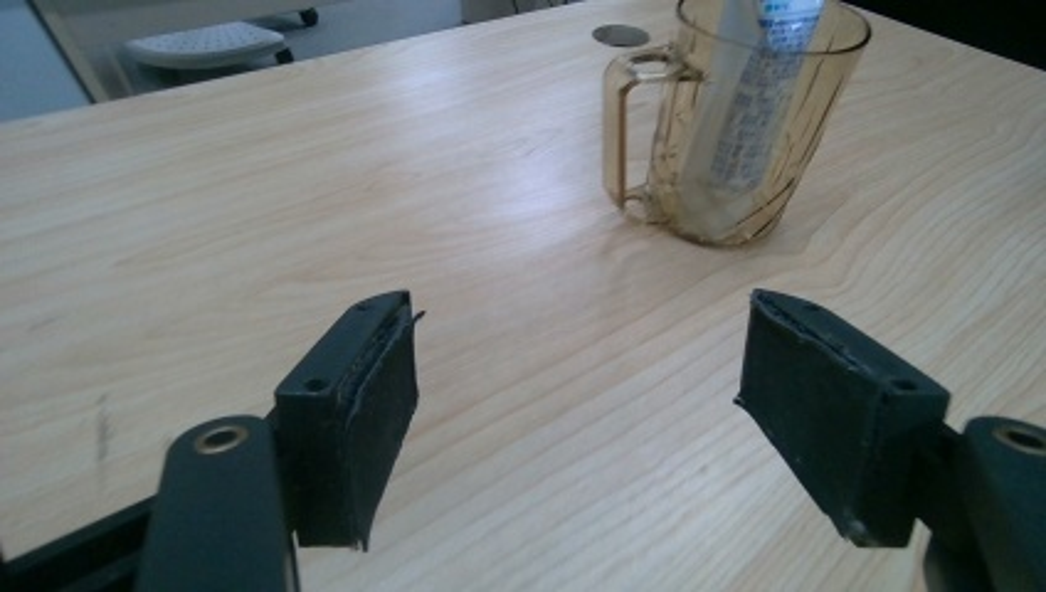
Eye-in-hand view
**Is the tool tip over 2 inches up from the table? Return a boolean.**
True

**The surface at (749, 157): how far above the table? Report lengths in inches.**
1.9 inches

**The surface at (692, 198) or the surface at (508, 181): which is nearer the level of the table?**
The surface at (508, 181)

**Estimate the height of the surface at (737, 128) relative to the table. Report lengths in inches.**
2.4 inches

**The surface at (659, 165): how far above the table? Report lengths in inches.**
1.3 inches

